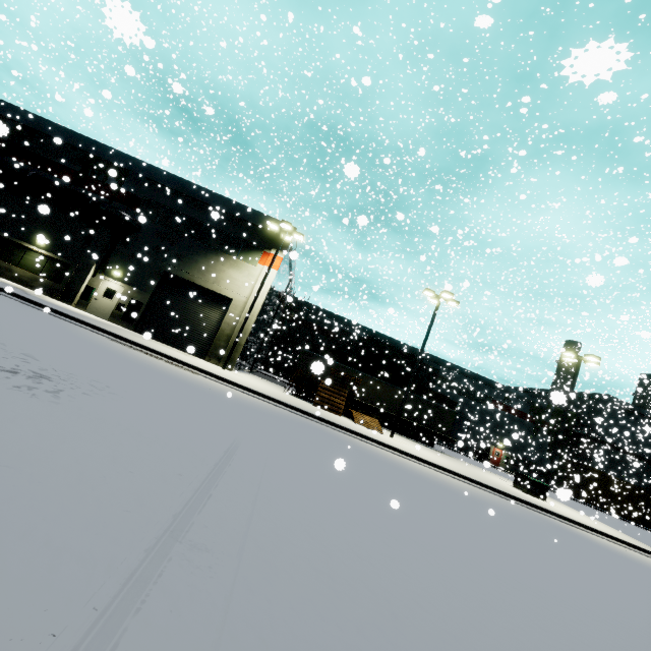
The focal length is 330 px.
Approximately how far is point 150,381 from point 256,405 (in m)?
4.65

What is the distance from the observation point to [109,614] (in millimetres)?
2018

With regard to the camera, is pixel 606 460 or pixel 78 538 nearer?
pixel 78 538

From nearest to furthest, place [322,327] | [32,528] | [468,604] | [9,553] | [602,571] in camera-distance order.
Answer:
[9,553]
[32,528]
[468,604]
[602,571]
[322,327]

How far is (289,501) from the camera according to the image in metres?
4.84

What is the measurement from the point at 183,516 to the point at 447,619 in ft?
9.85

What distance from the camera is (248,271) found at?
2267 centimetres

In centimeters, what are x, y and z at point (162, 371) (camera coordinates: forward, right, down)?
(1173, -588, 167)

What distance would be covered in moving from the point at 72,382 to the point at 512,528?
11.9 metres

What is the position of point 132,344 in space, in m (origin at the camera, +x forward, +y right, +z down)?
(15.16, -8.98, 0.88)

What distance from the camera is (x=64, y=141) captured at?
22.3 meters

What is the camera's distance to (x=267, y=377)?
32.8 meters

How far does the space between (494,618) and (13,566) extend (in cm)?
486

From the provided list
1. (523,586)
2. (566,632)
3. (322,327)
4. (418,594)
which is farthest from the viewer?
(322,327)

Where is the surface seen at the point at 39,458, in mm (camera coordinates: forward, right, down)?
(3346, -2943, 1364)

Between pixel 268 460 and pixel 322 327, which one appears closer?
pixel 268 460

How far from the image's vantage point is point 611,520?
34.6 metres

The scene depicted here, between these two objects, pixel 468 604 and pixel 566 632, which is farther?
pixel 566 632

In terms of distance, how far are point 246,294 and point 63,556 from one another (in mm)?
20800

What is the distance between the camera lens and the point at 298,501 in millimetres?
5000

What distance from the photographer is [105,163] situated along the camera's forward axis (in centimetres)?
2253

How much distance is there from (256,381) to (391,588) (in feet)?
58.5

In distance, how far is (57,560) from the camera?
2.24m
